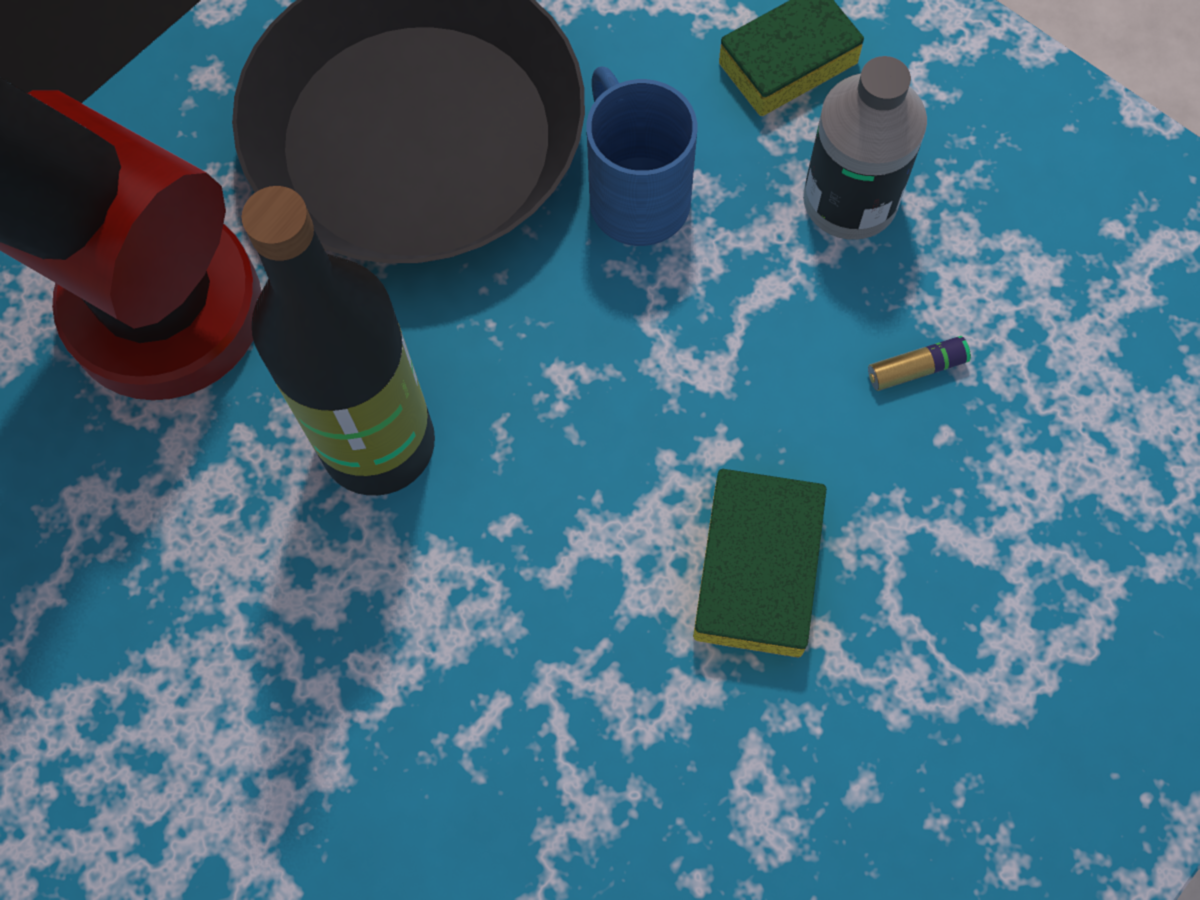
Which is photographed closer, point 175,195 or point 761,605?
point 175,195

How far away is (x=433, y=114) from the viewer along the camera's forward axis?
1038 mm

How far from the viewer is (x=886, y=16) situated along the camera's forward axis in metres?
1.065

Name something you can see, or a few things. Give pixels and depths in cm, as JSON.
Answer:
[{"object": "battery", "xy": [919, 363], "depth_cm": 95.2}, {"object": "pan", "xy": [410, 120], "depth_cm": 103.6}]

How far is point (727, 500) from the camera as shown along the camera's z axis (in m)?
0.909

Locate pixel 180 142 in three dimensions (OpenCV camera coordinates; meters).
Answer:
(-0.298, -0.218, 1.038)

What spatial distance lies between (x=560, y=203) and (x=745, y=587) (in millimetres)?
307

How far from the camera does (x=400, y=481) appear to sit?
3.064ft

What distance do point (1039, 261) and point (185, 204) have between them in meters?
0.560

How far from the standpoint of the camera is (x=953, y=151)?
102.6 cm

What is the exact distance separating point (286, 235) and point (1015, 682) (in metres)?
0.519

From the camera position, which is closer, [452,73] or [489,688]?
[489,688]

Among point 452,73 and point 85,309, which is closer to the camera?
point 85,309

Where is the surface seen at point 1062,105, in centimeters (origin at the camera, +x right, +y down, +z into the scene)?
(32.8, -24.4, 103.7)

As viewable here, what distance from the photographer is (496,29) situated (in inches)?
41.28

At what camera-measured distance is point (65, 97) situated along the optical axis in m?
0.857

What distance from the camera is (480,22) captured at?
1051mm

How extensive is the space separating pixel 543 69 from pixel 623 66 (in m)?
0.061
